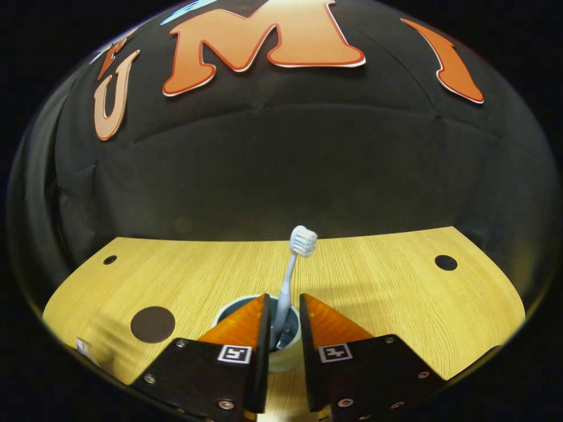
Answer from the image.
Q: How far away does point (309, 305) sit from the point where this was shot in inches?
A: 5.0 inches
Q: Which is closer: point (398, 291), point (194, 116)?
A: point (398, 291)
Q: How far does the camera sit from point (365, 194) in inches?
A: 13.1 inches
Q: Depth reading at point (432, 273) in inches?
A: 9.6 inches
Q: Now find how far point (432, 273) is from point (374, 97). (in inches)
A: 14.3 inches
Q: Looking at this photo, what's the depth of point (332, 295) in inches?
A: 10.2 inches
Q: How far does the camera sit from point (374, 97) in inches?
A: 8.8 inches
